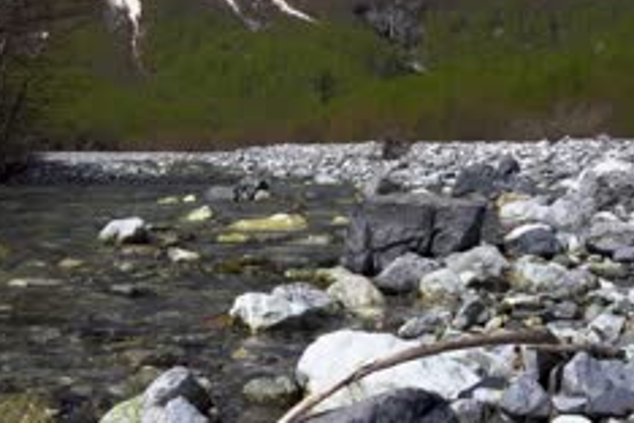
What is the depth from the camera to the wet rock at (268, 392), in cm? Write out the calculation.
Edges: (241, 391), (302, 391)
Real span across the line of sight ~ 27.9 cm
Apparent span = 302 - 241 = 61 px
Focal length ~ 1050 px
Depth = focal length * real span / apparent span = 1050 * 27.9 / 61 = 480.2 cm
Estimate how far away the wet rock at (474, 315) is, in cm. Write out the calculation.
Edges: (454, 315), (491, 315)
Real span across the line of sight ~ 20.6 cm
Apparent span = 491 - 454 = 37 px
Depth = focal length * real span / apparent span = 1050 * 20.6 / 37 = 584.6 cm
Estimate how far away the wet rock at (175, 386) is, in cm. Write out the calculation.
Edges: (144, 393), (212, 401)
Real span across the line of sight ~ 28.7 cm
Apparent span = sqrt((212 - 144)**2 + (401 - 393)**2) = 68 px
Depth = focal length * real span / apparent span = 1050 * 28.7 / 68 = 443.2 cm
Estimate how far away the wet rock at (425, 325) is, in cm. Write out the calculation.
Edges: (396, 329), (448, 321)
Real span across the line of sight ~ 28.8 cm
Apparent span = sqrt((448 - 396)**2 + (329 - 321)**2) = 53 px
Depth = focal length * real span / apparent span = 1050 * 28.8 / 53 = 570.6 cm
